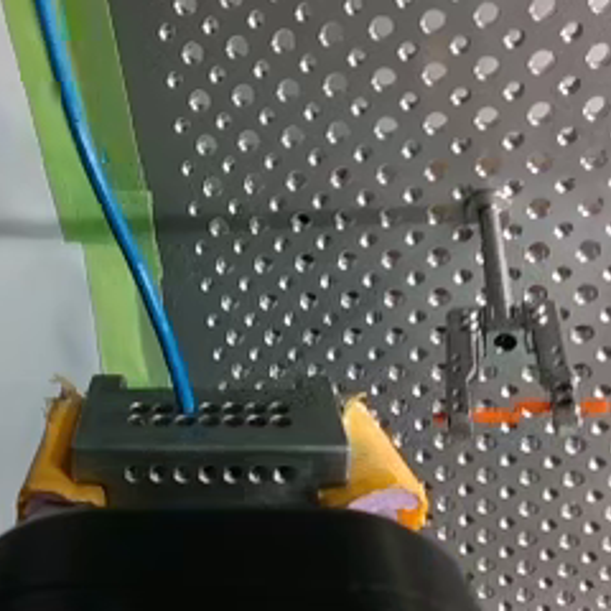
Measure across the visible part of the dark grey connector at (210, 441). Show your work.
True size ≈ 4.3 cm
Edge pixels: (72, 441), (344, 441)
Apparent size = 344 − 72 = 272 px
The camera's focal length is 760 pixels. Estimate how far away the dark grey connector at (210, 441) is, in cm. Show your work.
Depth = focal length × true size ÷ apparent size = 760 × 4.3 ÷ 272 = 12.0 cm
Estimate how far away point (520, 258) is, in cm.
33.6
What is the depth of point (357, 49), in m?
0.316
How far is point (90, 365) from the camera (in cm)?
43.1
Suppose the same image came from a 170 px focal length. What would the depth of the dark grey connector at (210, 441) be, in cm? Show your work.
Depth = focal length × true size ÷ apparent size = 170 × 4.3 ÷ 272 = 2.7 cm
